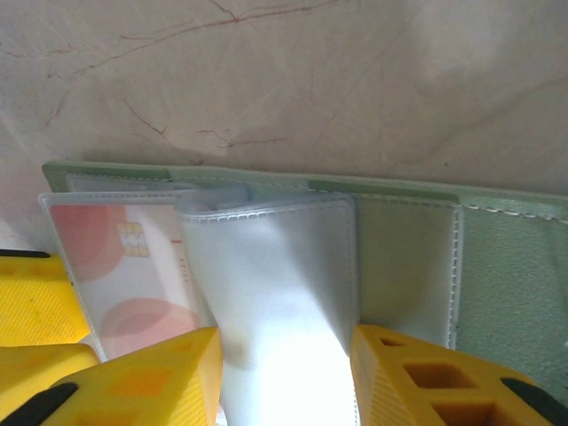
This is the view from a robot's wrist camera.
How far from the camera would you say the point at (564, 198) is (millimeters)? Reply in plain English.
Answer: Relative to the camera, the point at (564, 198) sits at a depth of 63 millimeters.
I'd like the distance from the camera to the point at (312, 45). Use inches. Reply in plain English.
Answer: The point at (312, 45) has a depth from the camera of 2.9 inches.
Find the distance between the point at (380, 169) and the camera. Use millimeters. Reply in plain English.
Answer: Along the camera's viewing axis, the point at (380, 169) is 76 millimeters out.
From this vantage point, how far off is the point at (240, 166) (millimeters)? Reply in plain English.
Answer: Measured from the camera, the point at (240, 166) is 93 millimeters away.
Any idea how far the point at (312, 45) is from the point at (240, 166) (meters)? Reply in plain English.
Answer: Going straight from the point at (312, 45) to the point at (240, 166) covers 0.035 meters.
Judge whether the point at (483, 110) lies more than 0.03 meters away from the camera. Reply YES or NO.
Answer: YES
